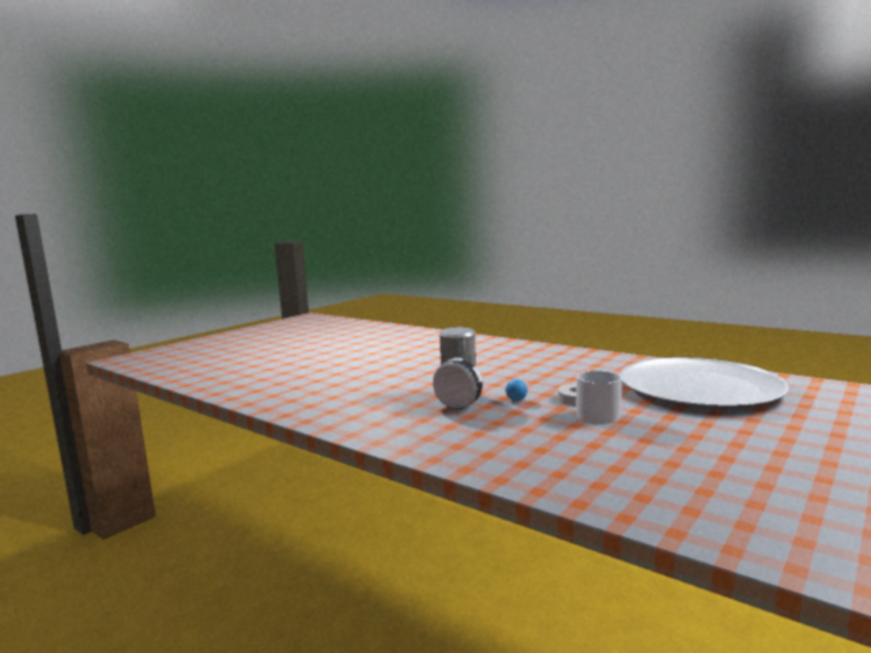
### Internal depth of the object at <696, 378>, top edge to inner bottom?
15 millimetres

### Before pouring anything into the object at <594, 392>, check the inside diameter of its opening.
67 millimetres

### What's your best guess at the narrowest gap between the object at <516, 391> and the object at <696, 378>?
177 millimetres

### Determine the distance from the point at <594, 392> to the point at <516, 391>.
151 millimetres

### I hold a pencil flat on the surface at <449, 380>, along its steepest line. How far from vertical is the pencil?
0°

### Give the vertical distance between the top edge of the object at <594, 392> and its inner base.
63 millimetres

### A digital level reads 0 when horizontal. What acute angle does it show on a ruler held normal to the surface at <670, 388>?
90°

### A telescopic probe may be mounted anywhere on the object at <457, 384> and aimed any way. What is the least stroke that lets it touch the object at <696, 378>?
262 millimetres

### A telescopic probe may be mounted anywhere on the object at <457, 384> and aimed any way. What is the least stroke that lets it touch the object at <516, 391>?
49 millimetres

